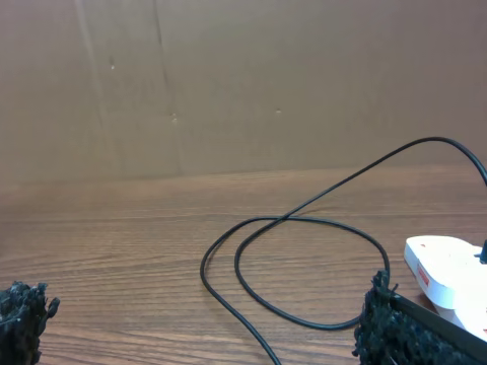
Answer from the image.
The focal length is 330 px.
Q: so is the white adapter left of the tool tip or what
(Y/N)
A: N.
Q: How far ahead, along the approach direction, is the white adapter from the gripper fingers?
A: 133 millimetres.
